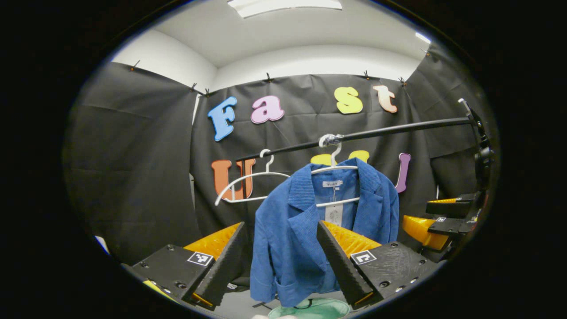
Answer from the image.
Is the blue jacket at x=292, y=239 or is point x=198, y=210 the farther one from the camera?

point x=198, y=210

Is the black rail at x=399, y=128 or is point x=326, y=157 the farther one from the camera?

point x=326, y=157

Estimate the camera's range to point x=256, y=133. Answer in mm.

846 mm

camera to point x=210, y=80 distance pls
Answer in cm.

152.6 cm

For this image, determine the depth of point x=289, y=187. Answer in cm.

31.8 cm

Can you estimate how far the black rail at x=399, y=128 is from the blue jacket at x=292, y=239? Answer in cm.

36.6 cm

